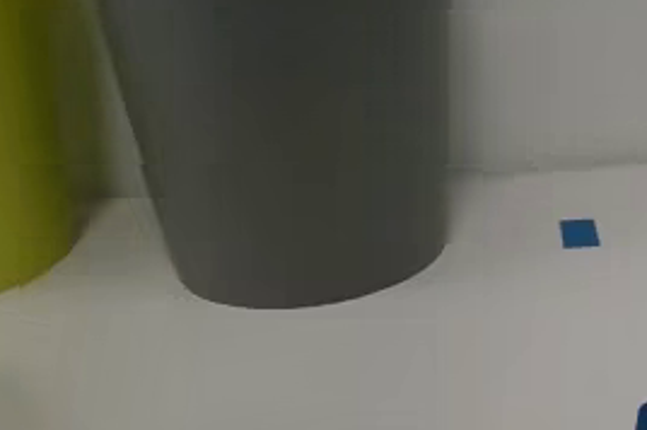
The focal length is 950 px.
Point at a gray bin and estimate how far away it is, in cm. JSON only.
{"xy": [278, 44], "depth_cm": 41.9}
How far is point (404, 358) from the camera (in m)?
0.412
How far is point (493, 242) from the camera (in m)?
0.514
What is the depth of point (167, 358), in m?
0.439
